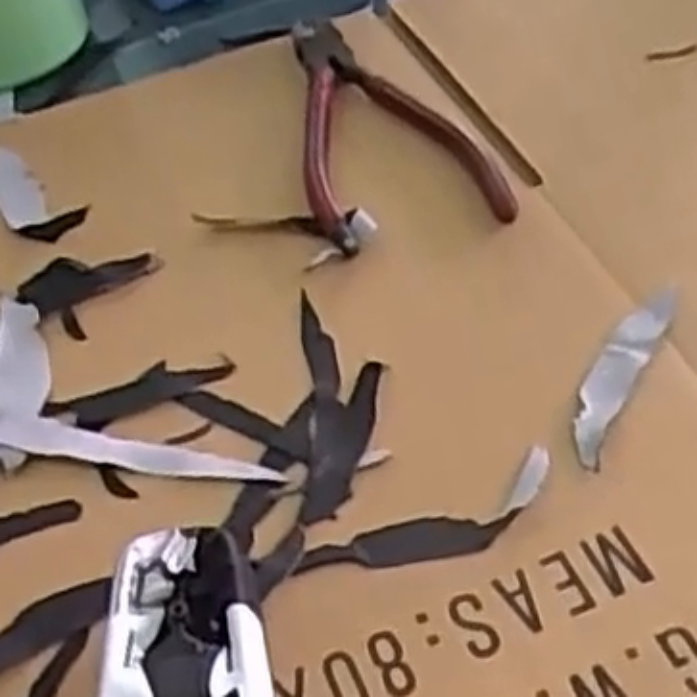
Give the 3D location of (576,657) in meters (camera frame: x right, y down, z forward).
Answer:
(0.059, 0.080, 0.321)

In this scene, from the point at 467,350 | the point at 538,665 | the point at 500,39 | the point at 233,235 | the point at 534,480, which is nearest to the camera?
the point at 538,665

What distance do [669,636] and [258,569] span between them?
0.11m

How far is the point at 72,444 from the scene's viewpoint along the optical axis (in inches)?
15.45

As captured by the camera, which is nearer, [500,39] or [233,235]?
[233,235]

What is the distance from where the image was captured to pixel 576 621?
329 millimetres

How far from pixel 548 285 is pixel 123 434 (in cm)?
14.6

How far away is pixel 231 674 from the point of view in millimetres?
303

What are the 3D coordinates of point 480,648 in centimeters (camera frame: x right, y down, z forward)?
(3.5, 7.9, 32.8)

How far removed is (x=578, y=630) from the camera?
1.072 feet

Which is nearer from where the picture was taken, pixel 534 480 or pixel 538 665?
pixel 538 665

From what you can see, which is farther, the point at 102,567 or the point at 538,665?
the point at 102,567

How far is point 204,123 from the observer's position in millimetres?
506

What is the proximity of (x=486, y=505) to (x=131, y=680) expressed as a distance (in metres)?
0.11

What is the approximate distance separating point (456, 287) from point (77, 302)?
132 mm

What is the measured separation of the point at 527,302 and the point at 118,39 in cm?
28.1

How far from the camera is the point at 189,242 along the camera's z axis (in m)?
0.46

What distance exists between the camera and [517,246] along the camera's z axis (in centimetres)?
43.0

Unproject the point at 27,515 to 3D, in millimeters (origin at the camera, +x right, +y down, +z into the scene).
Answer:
(-96, 50, 380)

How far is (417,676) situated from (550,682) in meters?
0.03

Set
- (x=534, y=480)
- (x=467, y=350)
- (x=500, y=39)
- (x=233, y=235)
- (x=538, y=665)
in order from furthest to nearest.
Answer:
(x=500, y=39)
(x=233, y=235)
(x=467, y=350)
(x=534, y=480)
(x=538, y=665)

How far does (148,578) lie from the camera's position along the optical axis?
0.33 meters

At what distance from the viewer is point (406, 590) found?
13.47 inches
